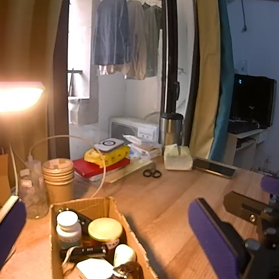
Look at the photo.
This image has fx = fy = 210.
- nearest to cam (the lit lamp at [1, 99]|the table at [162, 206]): the lit lamp
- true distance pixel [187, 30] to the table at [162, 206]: 54.5 in
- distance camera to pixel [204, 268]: 12.4 in
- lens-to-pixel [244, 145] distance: 58.9 in
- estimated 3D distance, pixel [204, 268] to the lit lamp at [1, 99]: 16.1 in
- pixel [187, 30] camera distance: 55.9 in
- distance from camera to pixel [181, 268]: 12.5 in
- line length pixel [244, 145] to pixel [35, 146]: 57.9 in
